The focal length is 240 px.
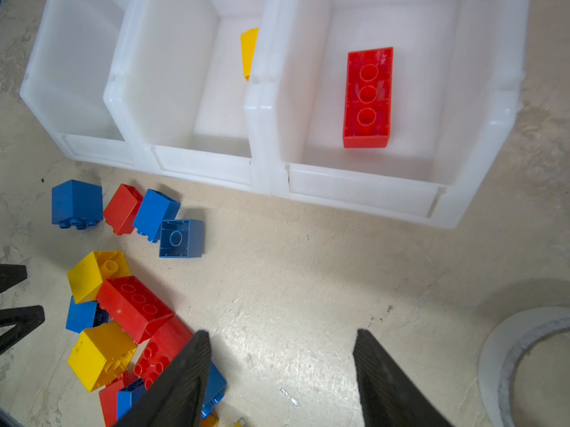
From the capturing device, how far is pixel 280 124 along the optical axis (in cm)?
15.0

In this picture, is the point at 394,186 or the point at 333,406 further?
the point at 333,406

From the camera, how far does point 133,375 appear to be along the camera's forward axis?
234 mm

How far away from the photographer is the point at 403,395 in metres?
0.06

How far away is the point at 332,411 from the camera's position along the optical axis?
181 millimetres

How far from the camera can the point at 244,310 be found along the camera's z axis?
0.21 m

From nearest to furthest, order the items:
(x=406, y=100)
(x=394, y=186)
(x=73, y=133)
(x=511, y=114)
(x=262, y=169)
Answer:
(x=511, y=114), (x=394, y=186), (x=262, y=169), (x=406, y=100), (x=73, y=133)

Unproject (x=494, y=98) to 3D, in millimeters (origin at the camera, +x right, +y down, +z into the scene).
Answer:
(92, -47, 106)

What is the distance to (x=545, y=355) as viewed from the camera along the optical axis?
15.0 centimetres

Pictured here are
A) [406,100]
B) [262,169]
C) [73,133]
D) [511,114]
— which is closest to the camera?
[511,114]

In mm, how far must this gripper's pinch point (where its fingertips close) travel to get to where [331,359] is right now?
113

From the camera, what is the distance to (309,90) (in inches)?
7.41

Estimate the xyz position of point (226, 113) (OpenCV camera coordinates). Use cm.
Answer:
(-5.8, -9.3, 23.8)

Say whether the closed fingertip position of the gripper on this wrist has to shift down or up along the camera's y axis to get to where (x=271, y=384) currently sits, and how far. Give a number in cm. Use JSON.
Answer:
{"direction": "down", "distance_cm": 8.0}

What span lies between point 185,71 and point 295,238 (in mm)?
177

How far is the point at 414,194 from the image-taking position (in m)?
0.14

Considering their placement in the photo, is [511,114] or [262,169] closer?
[511,114]

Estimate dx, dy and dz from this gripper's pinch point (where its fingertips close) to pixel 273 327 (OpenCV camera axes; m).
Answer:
(-0.008, 0.040, 0.107)

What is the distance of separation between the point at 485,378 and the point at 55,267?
426 mm

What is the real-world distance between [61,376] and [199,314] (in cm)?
18.9

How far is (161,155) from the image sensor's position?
20.5 centimetres

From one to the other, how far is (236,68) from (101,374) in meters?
0.30

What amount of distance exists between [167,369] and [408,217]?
0.472 ft

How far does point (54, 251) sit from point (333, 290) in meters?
0.34

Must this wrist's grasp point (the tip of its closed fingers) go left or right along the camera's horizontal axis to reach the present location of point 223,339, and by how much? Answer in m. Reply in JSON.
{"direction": "left", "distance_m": 0.052}

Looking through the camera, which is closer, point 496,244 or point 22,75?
point 496,244

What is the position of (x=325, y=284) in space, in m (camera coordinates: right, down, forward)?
(0.032, 0.053, 0.194)
